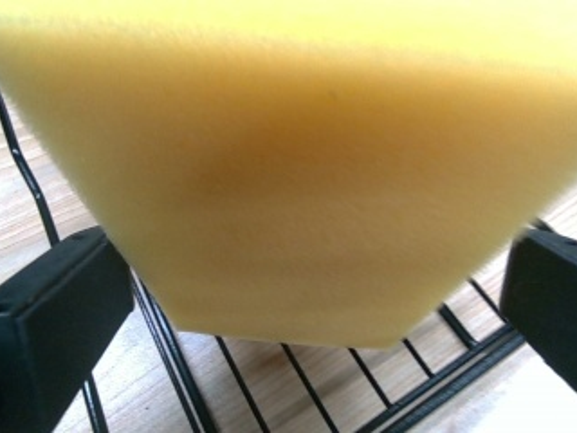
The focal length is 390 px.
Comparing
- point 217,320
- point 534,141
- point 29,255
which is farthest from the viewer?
point 29,255

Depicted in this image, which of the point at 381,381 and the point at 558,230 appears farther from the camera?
the point at 558,230

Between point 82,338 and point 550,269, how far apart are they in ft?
0.34

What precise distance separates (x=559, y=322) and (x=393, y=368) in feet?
0.28

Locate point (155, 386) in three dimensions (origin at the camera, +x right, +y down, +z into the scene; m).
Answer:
(-0.052, 0.067, 0.151)

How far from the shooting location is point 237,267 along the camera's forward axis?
79 mm

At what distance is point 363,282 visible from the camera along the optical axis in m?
0.08

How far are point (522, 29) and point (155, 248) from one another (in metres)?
0.06

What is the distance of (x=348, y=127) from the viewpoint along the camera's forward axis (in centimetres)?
3.9

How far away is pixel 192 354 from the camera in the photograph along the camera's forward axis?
0.16 m

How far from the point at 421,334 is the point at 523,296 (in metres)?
0.08

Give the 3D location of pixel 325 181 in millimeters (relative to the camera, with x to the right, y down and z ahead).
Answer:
(4, -4, 47)

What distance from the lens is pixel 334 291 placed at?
87mm

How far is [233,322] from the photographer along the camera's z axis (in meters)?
0.11

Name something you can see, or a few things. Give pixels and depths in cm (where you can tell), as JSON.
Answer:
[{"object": "sponge", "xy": [300, 181], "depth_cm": 4.7}, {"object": "basket wires", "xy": [164, 359]}]

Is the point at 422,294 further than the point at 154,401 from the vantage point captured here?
No

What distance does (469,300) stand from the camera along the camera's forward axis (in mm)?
174

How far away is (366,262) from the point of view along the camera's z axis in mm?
74
